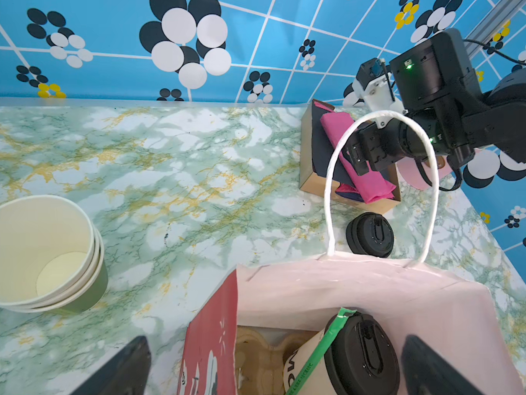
**Question:** If the takeout coffee near column 340, row 370 is the target, is a rightward correction in the camera view the wrong move?
A. no
B. yes
**Answer:** A

**Question:** For someone standing across from the camera and looking straight back at it, is the cardboard cup carrier near column 261, row 385 to the right or left of the takeout coffee near column 340, row 370?
A. right
B. left
**Answer:** A

